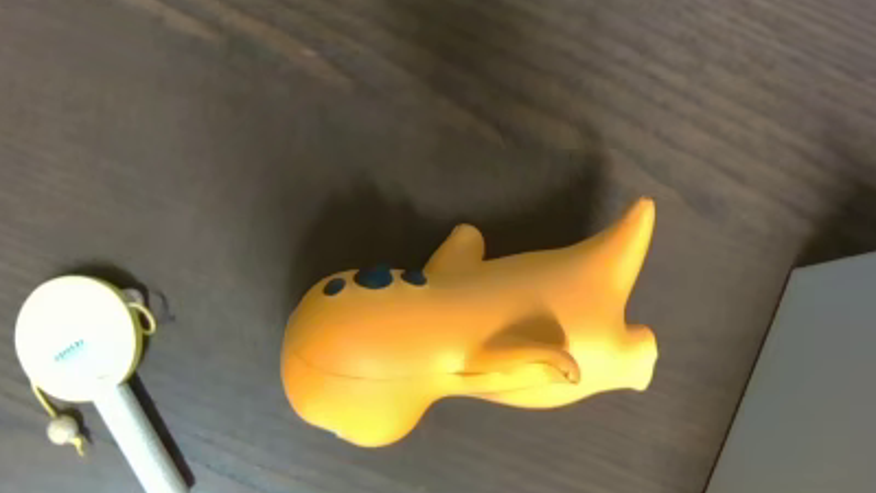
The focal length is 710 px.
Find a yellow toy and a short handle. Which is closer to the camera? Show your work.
Yellow toy: pixel (502, 331), depth ≈ 24.8 cm
Short handle: pixel (119, 406), depth ≈ 28.5 cm
Comparison: 24.8 < 28.5
Closer to the camera: yellow toy
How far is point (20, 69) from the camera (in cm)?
30.0
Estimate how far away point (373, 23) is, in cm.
31.7
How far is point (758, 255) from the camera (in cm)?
33.0
